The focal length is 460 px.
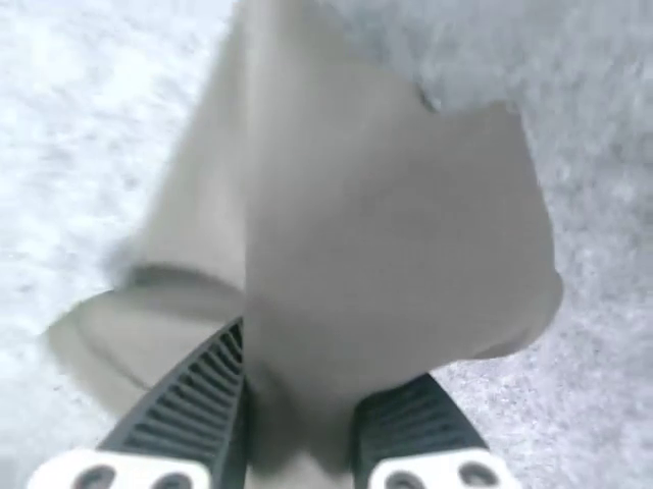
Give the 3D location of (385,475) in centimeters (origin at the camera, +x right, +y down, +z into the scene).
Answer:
(0.8, 3.7, 7.5)

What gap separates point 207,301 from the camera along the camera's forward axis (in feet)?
0.623

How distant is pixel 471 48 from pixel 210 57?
96mm

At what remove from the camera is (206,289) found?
19.0 cm

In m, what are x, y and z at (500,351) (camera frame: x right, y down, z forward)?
(0.065, 0.043, 0.183)

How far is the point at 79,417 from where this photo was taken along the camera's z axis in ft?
0.760

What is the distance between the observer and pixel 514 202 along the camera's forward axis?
163 millimetres

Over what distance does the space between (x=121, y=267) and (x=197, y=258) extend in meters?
0.042

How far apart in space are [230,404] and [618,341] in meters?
0.155

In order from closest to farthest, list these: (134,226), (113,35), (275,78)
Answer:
(275,78)
(113,35)
(134,226)

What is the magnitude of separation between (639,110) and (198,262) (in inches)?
6.71

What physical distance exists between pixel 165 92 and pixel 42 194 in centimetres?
7.6

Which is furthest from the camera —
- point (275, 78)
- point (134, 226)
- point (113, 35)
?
point (134, 226)

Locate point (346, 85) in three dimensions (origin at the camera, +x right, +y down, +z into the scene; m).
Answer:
(0.003, -0.055, 0.158)

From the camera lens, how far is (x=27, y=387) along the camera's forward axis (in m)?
0.233

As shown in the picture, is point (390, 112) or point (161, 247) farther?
point (161, 247)

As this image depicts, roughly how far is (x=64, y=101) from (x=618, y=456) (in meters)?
0.272

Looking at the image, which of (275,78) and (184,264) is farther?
(184,264)

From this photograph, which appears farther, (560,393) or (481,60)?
(560,393)

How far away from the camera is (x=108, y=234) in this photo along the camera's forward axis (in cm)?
20.2

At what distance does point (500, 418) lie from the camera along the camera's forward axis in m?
0.194

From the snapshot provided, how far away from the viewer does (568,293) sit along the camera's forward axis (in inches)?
6.95

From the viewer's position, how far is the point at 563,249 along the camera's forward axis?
0.562 feet
